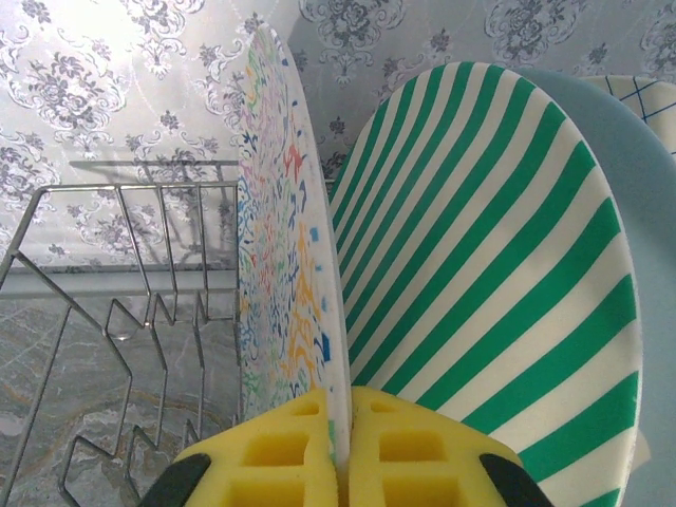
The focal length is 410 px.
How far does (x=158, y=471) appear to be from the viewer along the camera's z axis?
0.879ft

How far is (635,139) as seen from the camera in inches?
5.23

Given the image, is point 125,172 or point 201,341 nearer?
point 125,172

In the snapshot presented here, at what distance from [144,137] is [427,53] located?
0.20 metres

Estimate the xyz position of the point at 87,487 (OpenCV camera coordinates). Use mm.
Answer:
(-159, 147, 258)

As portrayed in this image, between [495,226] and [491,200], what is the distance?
0.01 metres

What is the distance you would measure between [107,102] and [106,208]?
0.10m

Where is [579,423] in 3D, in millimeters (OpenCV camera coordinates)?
(66, 47, 113)

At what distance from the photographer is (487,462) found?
0.200 feet

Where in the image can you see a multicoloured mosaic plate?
(287,265)

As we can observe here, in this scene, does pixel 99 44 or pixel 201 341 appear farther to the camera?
pixel 201 341

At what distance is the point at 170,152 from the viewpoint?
11.69 inches

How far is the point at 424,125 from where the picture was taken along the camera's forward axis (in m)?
0.20

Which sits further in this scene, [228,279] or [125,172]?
[228,279]

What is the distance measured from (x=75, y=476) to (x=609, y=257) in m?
0.32

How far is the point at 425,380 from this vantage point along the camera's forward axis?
17.9 cm

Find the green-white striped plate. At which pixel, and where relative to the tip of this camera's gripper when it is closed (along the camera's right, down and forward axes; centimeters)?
[486,275], offset (5.3, -2.8, 5.8)

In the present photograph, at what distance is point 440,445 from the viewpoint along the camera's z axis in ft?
0.22

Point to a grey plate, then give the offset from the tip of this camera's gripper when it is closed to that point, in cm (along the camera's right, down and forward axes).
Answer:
[623,148], offset (9.4, -7.1, 4.3)

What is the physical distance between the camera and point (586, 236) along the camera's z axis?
116 mm
